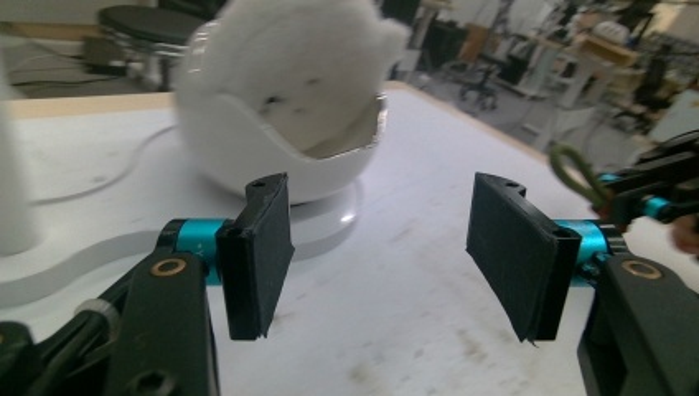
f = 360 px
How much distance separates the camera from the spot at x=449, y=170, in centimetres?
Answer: ~41.3 cm
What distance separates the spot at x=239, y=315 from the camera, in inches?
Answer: ~3.2 in
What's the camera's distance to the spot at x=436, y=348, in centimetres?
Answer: ~20.5 cm
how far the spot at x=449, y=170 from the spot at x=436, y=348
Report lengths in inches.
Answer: ~9.7 in
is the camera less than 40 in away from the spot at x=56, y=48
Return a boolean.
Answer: false
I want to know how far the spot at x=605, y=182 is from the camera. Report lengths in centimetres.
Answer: ~29.0 cm
